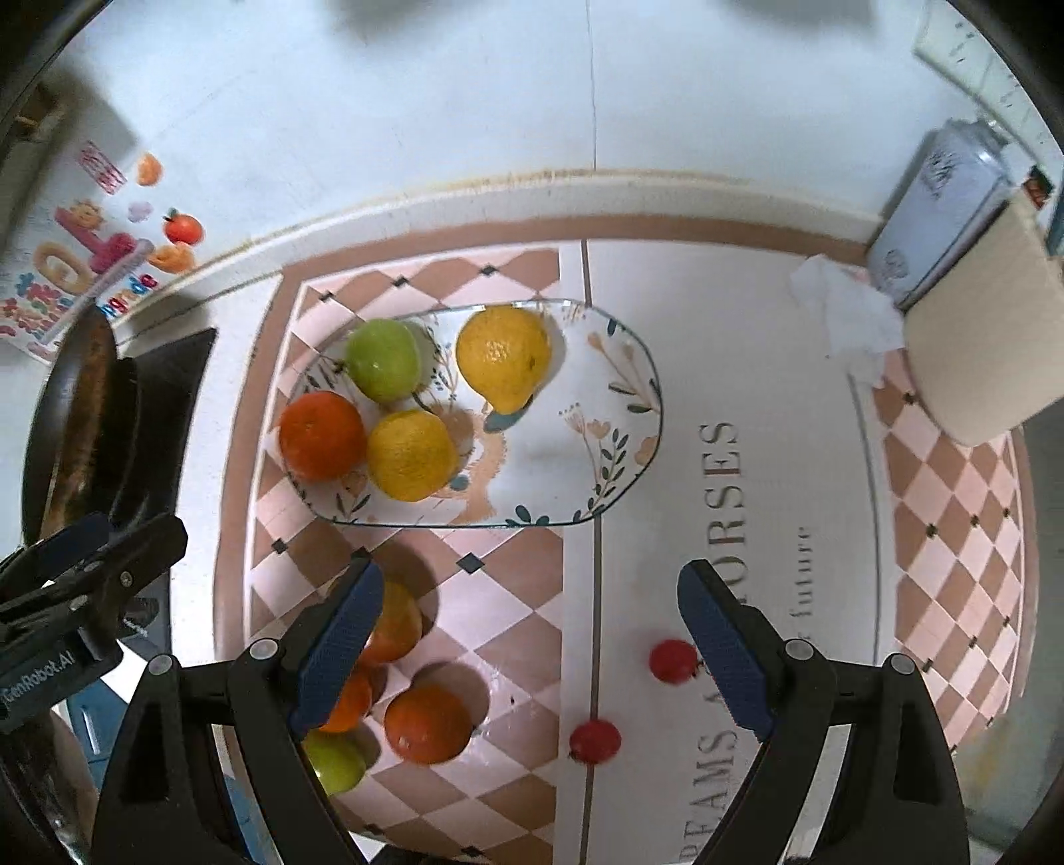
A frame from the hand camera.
[request] The plate at (556,460) stays where it is. Does the white tissue at (862,323) need to be moved left or right to reach it? Format: JSON
[reply] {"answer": "left"}
[request] which direction does the white tissue at (862,323) need to be dragged to reach the green apple at (382,355), right or left? Format: JSON
[reply] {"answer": "left"}
[request] The smaller yellow fruit at (411,454): which way does the white tissue at (862,323) have to move to get there, right or left? Format: JSON
[reply] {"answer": "left"}
[request] Moving the smaller yellow fruit at (411,454) toward the white tissue at (862,323): up or down, as seen in the picture? Format: JSON
[reply] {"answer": "up"}
[request] To be placed on the white tissue at (862,323), does the plate at (556,460) have to go down or up in the frame? Format: JSON
[reply] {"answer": "up"}
[request] Is the width of the smaller yellow fruit at (411,454) shorter than 3 cm? Format: JSON
[reply] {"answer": false}
